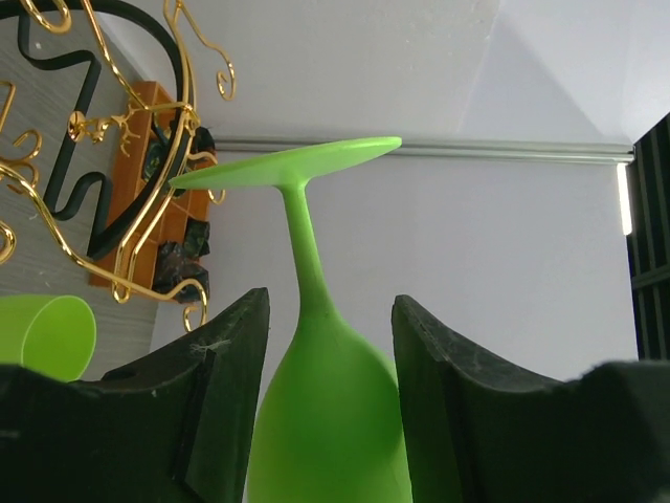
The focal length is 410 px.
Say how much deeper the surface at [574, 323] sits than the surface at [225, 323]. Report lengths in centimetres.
Measured from the camera, the surface at [574, 323] sits behind the surface at [225, 323] by 67.7 centimeters.
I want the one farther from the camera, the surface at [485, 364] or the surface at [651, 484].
Between the surface at [485, 364] and the surface at [651, 484], the greater distance from the camera belongs to the surface at [485, 364].
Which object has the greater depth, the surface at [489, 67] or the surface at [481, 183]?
Of the two, the surface at [489, 67] and the surface at [481, 183], the farther is the surface at [481, 183].
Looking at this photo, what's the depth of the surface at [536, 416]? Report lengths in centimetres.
The distance between the lens and the surface at [536, 416] is 4.7 centimeters.
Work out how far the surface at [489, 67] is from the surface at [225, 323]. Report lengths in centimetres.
The segment joining the surface at [489, 67] and the surface at [225, 323] has a length of 69.9 centimeters.
